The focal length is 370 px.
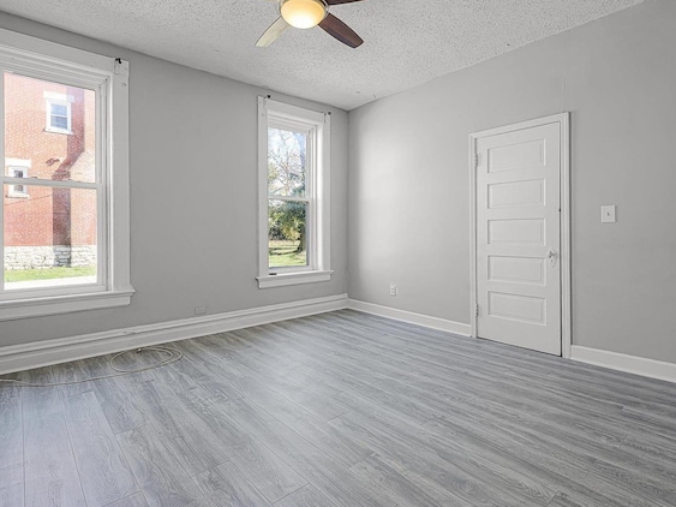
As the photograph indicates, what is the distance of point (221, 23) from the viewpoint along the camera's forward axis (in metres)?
3.00

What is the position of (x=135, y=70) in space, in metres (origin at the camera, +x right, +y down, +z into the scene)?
(-1.91, -1.72, 3.40)

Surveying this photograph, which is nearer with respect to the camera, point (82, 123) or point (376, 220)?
point (82, 123)

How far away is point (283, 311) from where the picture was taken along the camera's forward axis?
460 centimetres

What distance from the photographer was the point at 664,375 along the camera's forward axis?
2.81 metres

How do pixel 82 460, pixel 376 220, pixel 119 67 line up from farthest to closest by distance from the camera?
pixel 376 220, pixel 119 67, pixel 82 460

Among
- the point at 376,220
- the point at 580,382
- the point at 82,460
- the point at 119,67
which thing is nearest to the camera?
the point at 82,460

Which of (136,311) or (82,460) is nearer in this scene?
(82,460)

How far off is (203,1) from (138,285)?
2.46 meters

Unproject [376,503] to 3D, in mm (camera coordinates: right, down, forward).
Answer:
(150, 1001, 1491)

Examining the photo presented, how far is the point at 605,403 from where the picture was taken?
2.44 m

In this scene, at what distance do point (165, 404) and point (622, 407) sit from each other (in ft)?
9.35

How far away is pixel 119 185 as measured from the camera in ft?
10.9

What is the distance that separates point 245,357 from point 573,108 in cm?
350

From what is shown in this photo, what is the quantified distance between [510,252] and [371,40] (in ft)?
7.69

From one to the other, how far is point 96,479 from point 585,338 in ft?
11.6

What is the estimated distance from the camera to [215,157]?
3970 mm

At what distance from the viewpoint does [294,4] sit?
2157 millimetres

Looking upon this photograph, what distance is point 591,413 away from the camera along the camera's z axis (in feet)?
7.53

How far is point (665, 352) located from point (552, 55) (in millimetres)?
2544

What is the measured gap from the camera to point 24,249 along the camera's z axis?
2945 mm

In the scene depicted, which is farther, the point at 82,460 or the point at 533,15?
the point at 533,15

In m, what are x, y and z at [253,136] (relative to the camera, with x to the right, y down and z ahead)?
(-0.99, -1.36, 4.29)
